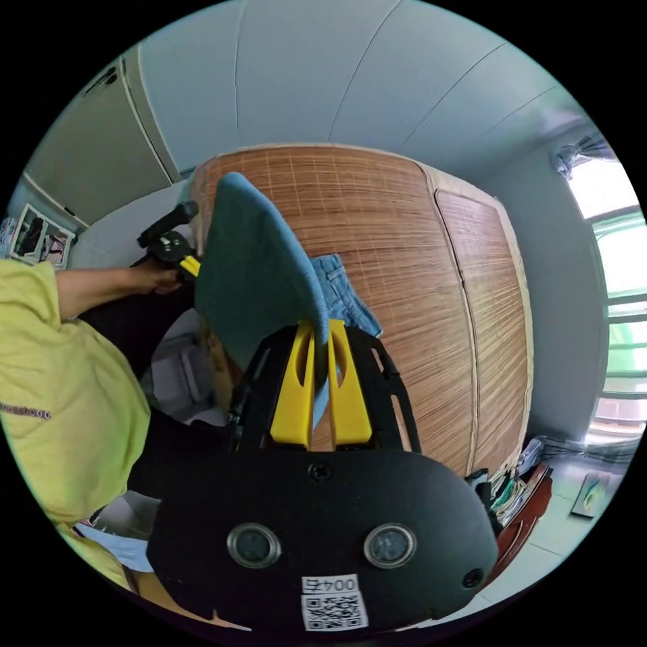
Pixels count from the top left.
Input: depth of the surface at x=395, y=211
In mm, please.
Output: 551 millimetres
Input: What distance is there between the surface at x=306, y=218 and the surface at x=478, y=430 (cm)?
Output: 112.4 centimetres
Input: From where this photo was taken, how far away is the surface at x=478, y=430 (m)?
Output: 0.618 metres
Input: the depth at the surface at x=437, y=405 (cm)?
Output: 56.5 centimetres
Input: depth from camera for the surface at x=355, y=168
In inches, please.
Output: 20.0 inches
